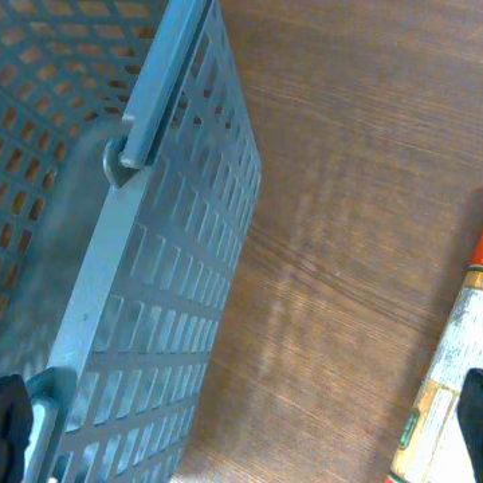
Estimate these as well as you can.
Q: Is 20 cm more than the distance from the fingertips to the grey perforated basket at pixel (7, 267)? Answer yes or no.
A: No
